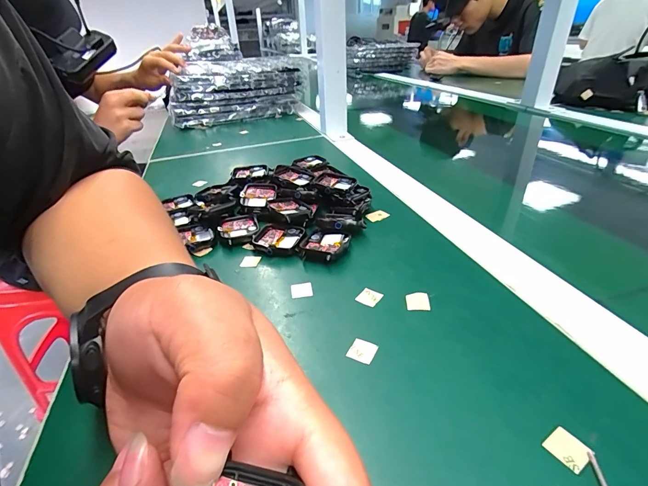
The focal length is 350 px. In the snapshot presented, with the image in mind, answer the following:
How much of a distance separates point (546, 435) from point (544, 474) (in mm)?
19

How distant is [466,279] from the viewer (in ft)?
0.847

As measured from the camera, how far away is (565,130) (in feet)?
2.310

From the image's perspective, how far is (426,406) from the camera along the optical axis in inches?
7.14

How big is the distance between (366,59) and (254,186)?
1.220 m

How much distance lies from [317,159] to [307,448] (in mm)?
422

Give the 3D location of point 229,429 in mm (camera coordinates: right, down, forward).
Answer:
(-27, 53, 98)

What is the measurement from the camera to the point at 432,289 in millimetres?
252

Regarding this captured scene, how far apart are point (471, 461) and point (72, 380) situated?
0.595 feet

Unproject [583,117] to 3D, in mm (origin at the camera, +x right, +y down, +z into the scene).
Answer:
(481, -232, 642)

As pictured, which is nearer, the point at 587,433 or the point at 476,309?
the point at 587,433

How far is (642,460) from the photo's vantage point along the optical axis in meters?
0.149

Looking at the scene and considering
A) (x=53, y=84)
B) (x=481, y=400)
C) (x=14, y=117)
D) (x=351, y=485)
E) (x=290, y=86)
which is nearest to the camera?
(x=351, y=485)

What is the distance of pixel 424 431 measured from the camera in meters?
0.171

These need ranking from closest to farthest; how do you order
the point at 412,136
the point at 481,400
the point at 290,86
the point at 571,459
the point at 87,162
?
the point at 571,459 < the point at 481,400 < the point at 87,162 < the point at 290,86 < the point at 412,136

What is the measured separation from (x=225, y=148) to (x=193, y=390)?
564mm

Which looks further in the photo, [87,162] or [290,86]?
[290,86]

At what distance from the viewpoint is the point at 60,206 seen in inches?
9.73

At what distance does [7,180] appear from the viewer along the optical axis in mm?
219

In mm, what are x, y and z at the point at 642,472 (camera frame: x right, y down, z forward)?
(134, 97, 146)

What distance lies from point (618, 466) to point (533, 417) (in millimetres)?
33

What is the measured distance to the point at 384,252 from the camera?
11.81 inches

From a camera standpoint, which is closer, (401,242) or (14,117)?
(14,117)
